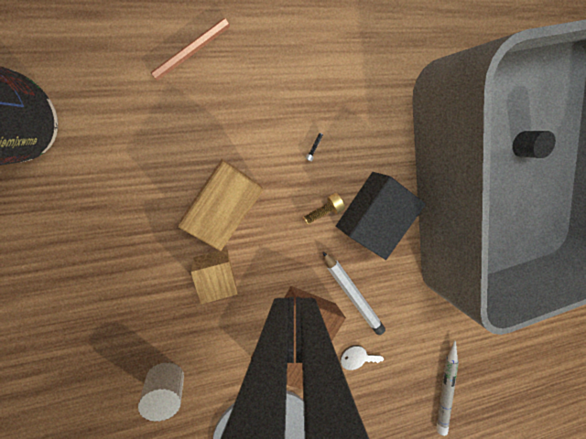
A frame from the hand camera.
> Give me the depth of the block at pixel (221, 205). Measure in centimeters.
Approximately 19.8 cm
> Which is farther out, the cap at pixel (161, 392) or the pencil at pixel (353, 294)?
The pencil
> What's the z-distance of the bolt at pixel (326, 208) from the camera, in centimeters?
Approximately 23.5 cm
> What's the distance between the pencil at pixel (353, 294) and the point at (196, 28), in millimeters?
Approximately 230 mm
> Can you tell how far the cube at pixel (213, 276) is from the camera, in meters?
Approximately 0.211 m
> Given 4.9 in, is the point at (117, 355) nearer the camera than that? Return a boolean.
False
